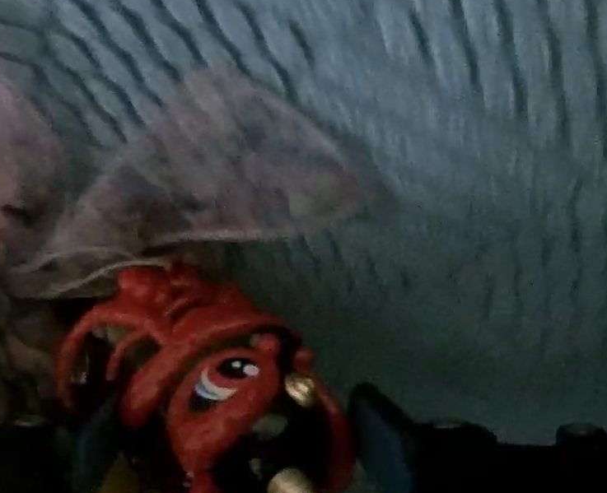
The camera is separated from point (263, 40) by 12.7 cm.
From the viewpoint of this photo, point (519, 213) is 14.9 cm away.
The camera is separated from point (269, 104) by 13.8 cm.
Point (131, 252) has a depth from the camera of 15.1 cm.
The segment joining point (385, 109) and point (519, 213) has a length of 4.5 cm.
